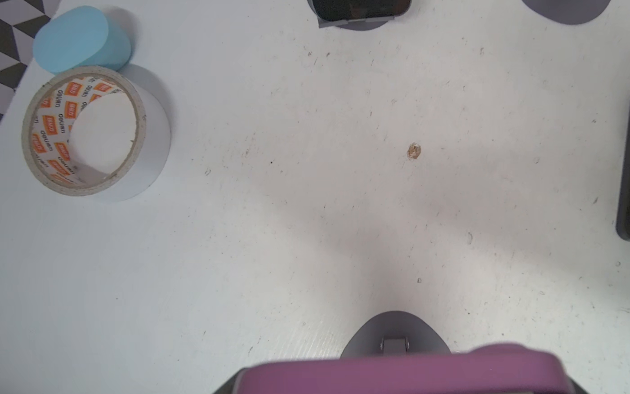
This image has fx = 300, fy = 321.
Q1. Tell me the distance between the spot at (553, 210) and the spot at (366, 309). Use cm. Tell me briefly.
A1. Estimated: 16.0 cm.

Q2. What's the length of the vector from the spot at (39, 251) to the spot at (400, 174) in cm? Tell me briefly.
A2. Looks like 29.0 cm.

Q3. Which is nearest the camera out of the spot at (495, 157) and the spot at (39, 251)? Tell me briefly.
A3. It looks like the spot at (495, 157) is nearer.

